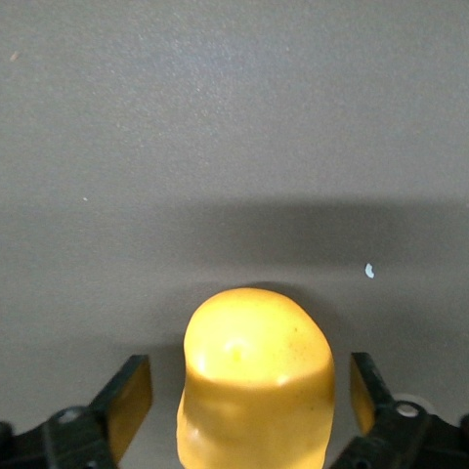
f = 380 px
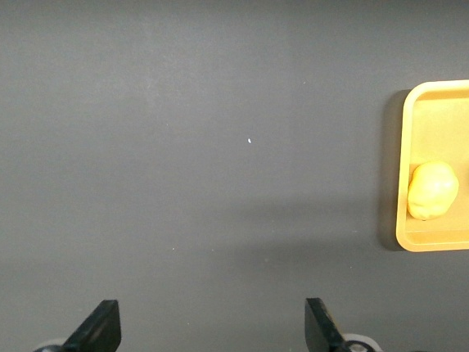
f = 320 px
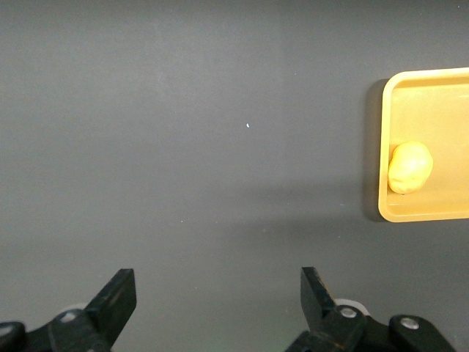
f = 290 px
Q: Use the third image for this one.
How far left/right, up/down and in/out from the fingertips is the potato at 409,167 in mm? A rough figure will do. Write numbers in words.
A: right three hundred millimetres, then up fifty-four millimetres, then forward three hundred fourteen millimetres
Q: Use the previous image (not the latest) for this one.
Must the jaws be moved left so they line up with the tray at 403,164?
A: no
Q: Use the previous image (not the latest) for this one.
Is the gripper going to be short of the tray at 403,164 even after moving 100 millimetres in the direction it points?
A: yes
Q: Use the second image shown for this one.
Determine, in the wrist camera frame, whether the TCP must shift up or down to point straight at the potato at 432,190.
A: up
